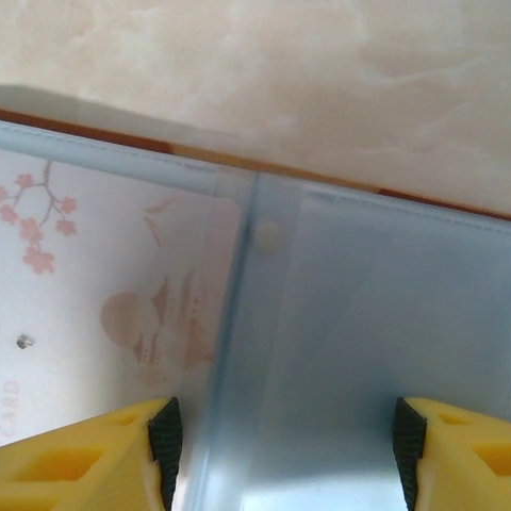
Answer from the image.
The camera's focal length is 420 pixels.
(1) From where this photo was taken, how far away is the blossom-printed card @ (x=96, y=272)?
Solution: Maybe 85 millimeters.
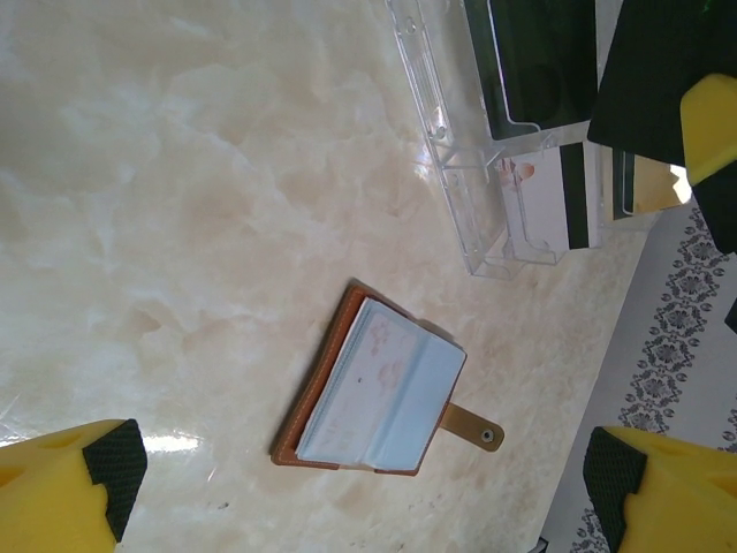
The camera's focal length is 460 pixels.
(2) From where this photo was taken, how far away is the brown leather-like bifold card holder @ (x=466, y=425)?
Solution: Maybe 355 millimeters.
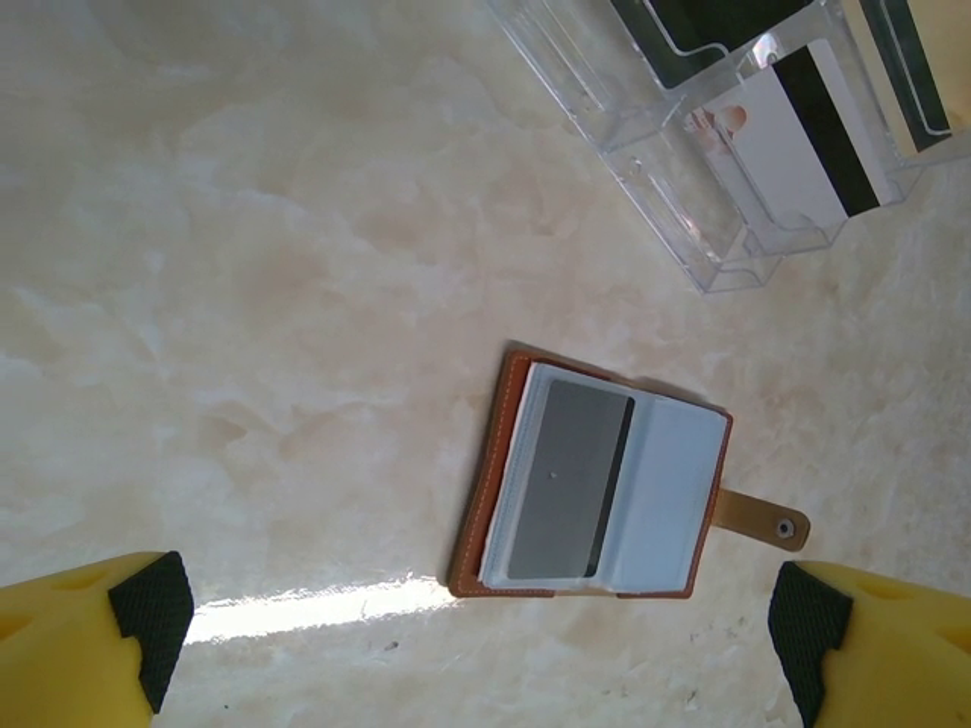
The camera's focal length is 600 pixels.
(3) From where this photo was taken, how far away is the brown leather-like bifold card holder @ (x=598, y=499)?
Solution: Maybe 271 millimeters.
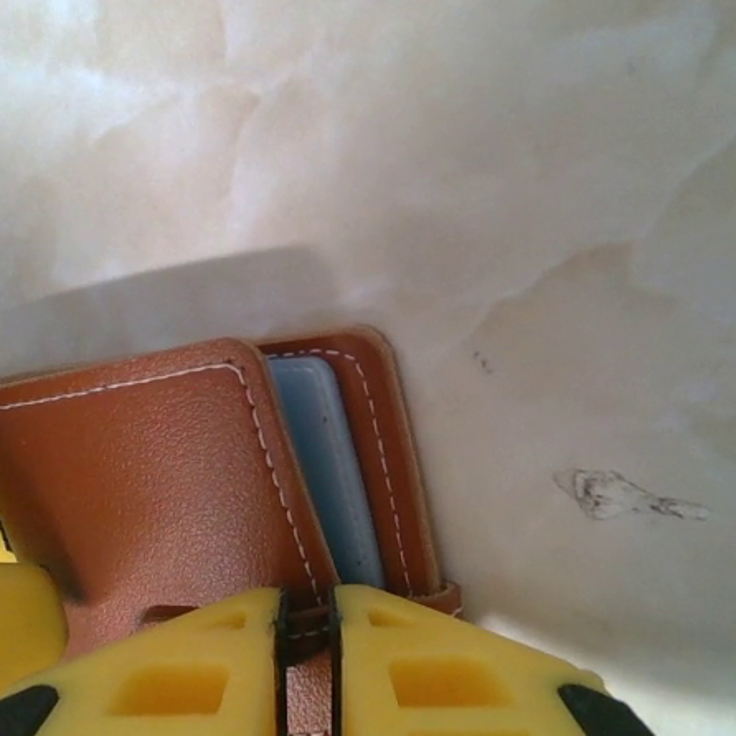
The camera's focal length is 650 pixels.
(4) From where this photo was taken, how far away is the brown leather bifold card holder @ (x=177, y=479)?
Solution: Maybe 93 millimeters.
